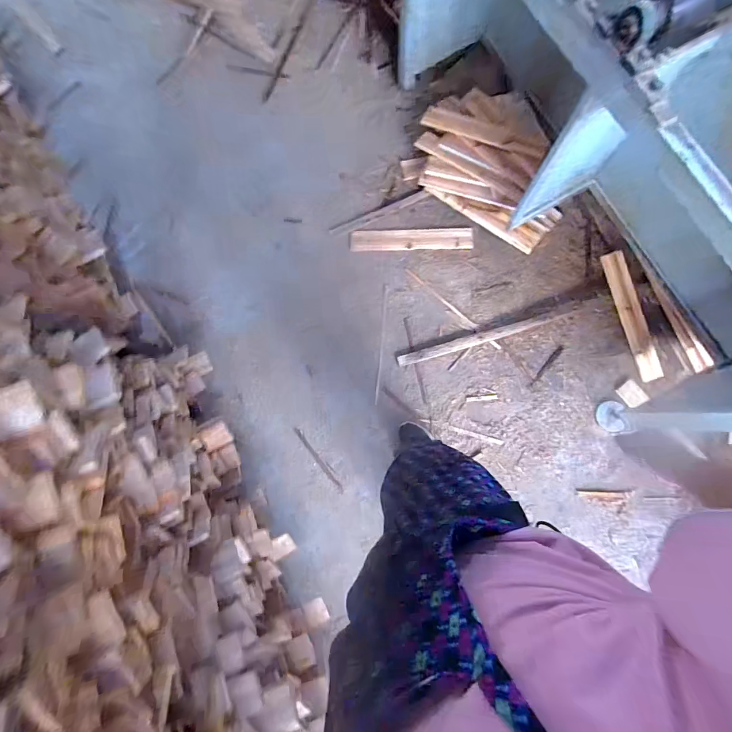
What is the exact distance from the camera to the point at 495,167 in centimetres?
133.1

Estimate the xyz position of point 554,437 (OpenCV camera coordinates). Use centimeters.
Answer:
(70.3, 26.4, 130.8)

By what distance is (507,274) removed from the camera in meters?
1.401

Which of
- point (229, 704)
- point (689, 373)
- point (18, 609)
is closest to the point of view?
point (18, 609)

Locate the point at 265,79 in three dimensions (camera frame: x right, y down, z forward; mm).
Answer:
(-450, -1283, 1594)

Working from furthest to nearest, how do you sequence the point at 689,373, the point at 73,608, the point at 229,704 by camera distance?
1. the point at 689,373
2. the point at 229,704
3. the point at 73,608

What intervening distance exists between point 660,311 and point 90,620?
1.730 m

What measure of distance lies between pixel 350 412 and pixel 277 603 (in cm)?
66.0

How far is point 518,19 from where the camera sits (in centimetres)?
126.0

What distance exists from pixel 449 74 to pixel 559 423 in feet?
4.862

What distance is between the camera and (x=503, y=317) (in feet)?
4.483

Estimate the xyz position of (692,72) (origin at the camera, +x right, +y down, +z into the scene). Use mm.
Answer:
(796, -717, 856)

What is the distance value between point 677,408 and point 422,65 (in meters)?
1.637

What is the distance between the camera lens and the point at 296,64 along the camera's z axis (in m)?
1.590

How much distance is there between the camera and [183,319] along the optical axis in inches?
58.31

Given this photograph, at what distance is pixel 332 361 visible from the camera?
1.443 metres

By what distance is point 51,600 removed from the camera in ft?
1.597

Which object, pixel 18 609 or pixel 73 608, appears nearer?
pixel 18 609

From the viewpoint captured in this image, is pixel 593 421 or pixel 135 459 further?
pixel 593 421

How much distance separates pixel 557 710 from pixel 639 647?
51mm

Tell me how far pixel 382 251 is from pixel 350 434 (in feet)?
2.456

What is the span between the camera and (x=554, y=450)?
130.4 centimetres

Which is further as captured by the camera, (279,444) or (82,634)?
(279,444)
